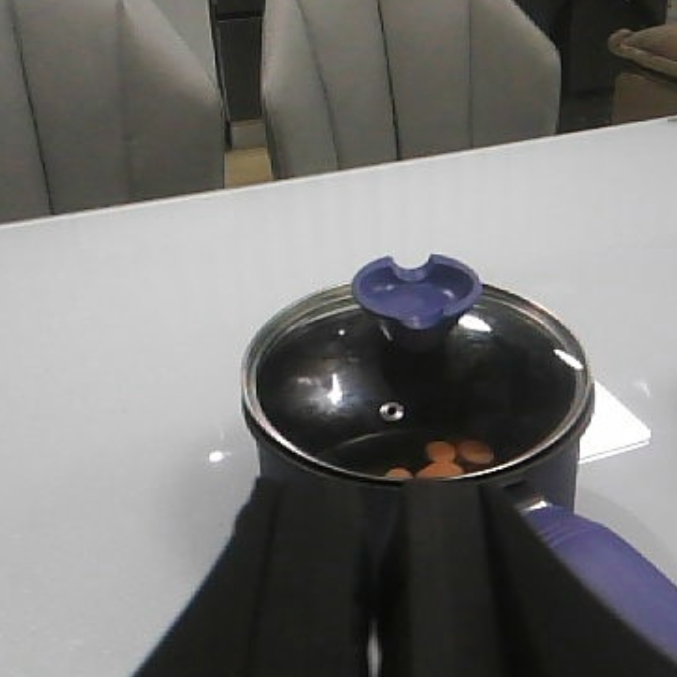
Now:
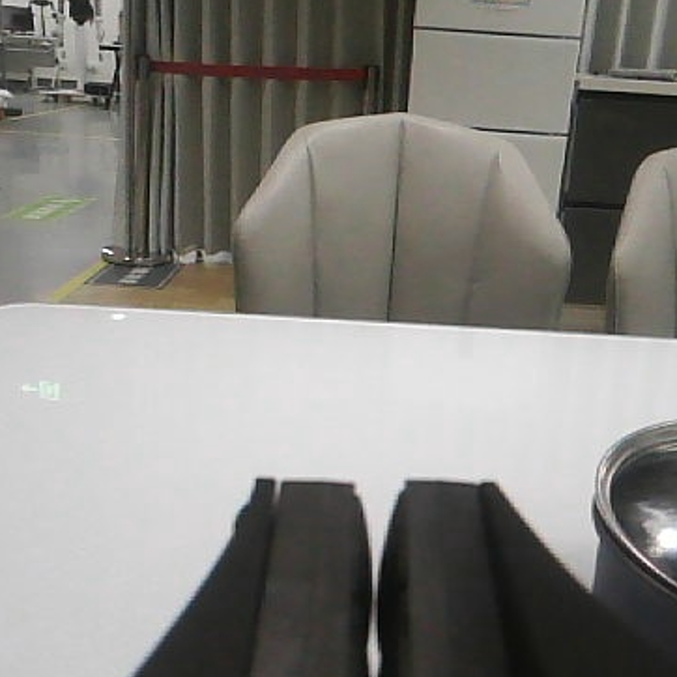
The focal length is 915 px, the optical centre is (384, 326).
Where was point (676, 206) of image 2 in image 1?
[310, 27]
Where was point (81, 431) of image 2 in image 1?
out of view
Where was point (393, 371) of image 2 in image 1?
[55, 274]
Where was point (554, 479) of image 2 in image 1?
[229, 352]
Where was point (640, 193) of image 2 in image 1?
[275, 20]
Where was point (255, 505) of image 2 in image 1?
on the gripper
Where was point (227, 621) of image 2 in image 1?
on the gripper
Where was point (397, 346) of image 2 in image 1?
[55, 245]
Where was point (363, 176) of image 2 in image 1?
out of view
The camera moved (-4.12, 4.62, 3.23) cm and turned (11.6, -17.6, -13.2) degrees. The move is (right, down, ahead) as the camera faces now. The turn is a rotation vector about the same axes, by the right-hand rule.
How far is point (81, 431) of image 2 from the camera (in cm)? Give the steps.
Match in image 1: out of view, so can't triangulate
Estimated depth ≈ 63.3 cm
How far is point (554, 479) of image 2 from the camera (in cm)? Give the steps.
Match in image 1: (229, 352)
Lens distortion: small
Corrected for the turn = (229, 352) rotated by (-11.6, 17.6, 13.2) degrees = (487, 536)
Disparity in x = 487 − 554 = -67 px
Pixels from centre = 487 − 384 = 103 px
Depth = (focal length × move right − pixels from centre × move ahead) ÷ disparity = (915 × (-4.12) − 103 × 3.23) ÷ (-67) = (-3769.8 − 332.69) ÷ (-67) = -4102.49 ÷ (-67) = 61.2 cm
